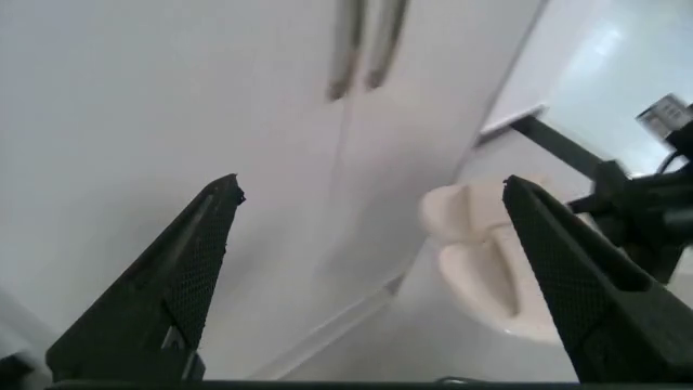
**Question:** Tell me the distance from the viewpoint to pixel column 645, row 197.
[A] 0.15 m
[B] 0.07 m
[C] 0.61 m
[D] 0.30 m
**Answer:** D

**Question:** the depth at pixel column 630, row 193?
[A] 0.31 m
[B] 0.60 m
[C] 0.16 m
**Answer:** A

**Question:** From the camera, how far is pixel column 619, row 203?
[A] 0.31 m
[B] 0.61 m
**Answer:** A

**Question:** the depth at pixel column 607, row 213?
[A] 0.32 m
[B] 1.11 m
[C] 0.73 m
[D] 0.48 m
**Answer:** A

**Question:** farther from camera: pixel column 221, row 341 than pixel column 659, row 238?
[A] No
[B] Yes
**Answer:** B

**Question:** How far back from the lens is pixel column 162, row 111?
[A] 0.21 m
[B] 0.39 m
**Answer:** A

